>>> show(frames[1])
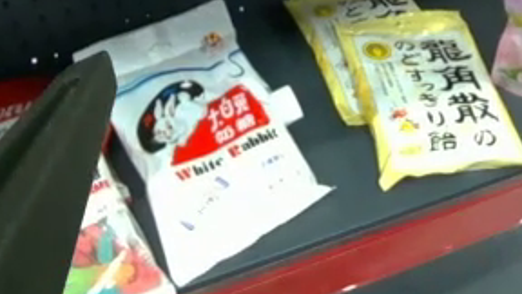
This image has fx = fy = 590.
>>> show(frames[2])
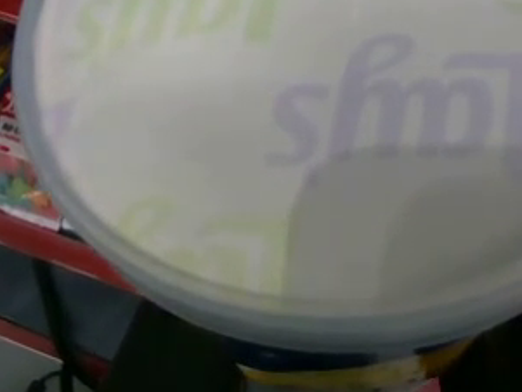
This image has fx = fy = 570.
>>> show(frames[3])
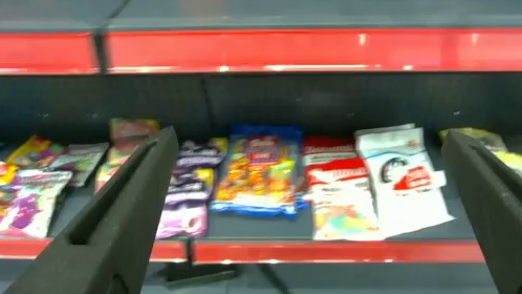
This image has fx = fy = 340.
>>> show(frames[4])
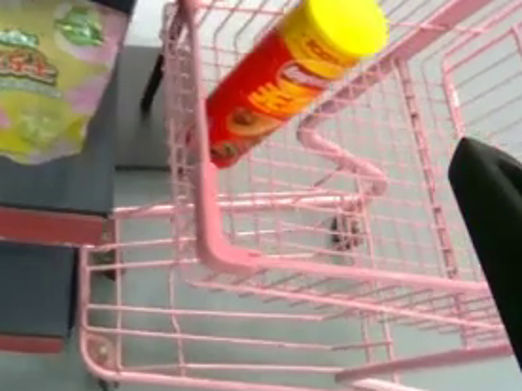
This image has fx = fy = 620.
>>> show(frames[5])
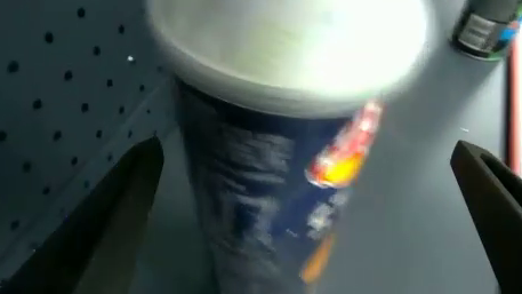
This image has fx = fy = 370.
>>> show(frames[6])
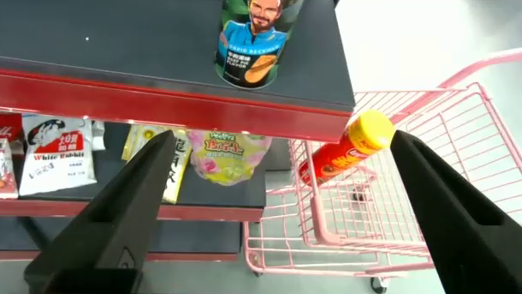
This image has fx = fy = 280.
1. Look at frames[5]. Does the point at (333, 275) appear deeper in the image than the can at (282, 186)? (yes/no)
yes
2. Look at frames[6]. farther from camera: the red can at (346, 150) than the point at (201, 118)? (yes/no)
yes
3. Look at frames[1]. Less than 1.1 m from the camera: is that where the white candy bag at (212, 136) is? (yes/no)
yes
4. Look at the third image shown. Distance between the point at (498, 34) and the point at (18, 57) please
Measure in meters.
approx. 0.490 m
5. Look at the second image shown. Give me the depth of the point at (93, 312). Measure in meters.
approx. 1.040 m
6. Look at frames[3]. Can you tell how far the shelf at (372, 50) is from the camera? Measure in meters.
approx. 0.334 m
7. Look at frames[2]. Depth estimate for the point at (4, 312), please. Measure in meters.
approx. 1.043 m
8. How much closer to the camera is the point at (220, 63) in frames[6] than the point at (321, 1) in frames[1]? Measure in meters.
0.347 m
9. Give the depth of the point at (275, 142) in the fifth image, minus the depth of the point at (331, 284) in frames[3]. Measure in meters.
-0.850 m
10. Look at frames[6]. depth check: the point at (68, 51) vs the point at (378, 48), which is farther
the point at (378, 48)
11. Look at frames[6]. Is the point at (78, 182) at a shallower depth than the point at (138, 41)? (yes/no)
no
